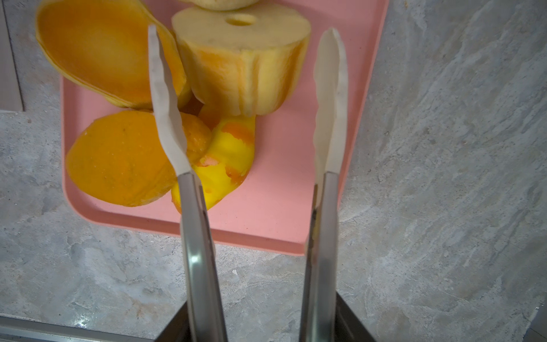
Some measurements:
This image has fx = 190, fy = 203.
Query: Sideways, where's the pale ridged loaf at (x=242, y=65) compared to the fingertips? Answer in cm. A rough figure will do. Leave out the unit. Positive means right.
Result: -1
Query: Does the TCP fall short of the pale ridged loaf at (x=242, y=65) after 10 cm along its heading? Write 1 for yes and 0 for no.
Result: 0
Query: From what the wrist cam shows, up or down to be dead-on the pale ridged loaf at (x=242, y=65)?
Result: up
